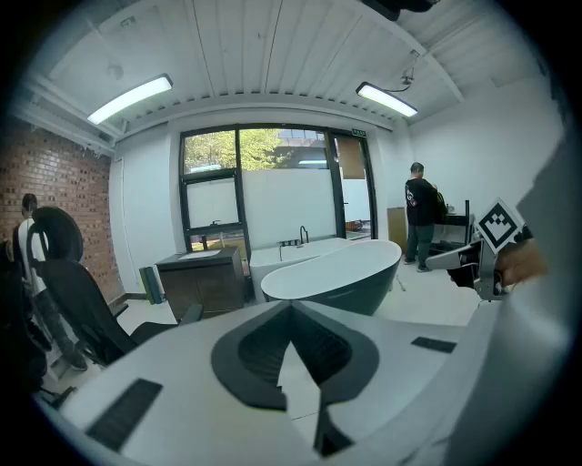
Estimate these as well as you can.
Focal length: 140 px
(1) What is the direct line distance between point 274,150 and the vanity at 202,278?
(A) 2.46m
(B) 1.15m
Solution: (A)
(2) Depth reading at point 387,133?
(A) 5.38m
(B) 2.78m
(C) 10.40m
Solution: (B)
(3) Estimate how far point 259,228 lies from point 291,218 in the physical scene.
(A) 2.50m
(B) 0.63m
(C) 1.00m
(D) 1.59m
Solution: (B)
